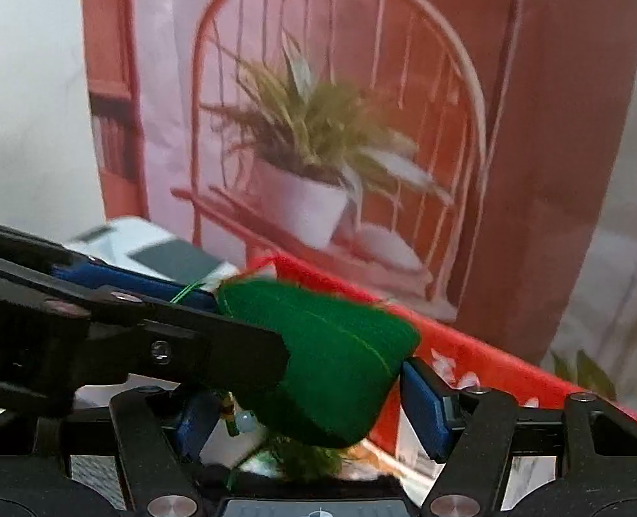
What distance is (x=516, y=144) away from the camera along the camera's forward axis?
1.294ft

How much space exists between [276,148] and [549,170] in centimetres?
32.6

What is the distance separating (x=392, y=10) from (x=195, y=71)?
12.27 inches

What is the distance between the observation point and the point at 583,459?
2.50 inches

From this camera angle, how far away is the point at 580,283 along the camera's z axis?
406mm

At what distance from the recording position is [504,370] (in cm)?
22.4

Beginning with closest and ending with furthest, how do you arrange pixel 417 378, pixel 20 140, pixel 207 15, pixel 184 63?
pixel 417 378, pixel 207 15, pixel 184 63, pixel 20 140

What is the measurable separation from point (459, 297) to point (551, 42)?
0.278 m

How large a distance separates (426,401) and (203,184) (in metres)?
0.640

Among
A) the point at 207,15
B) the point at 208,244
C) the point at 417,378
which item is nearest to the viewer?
the point at 417,378

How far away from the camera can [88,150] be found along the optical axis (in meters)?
1.035

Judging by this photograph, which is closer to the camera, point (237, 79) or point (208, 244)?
point (237, 79)

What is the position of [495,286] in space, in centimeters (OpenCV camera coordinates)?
(17.9, 2.9, 46.7)

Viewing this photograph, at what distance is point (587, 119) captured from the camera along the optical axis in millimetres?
344

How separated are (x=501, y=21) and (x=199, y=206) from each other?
519 mm

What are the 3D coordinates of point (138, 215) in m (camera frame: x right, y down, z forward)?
(-0.338, -0.080, 0.859)

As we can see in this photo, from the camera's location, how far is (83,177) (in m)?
1.063

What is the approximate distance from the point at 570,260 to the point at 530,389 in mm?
236

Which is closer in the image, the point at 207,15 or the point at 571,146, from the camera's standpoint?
the point at 571,146

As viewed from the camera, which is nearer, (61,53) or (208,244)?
(208,244)

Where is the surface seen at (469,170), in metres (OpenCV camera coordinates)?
(0.143, -0.083, 0.435)

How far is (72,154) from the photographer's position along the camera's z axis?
3.373ft

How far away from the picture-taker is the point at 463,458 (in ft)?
0.229
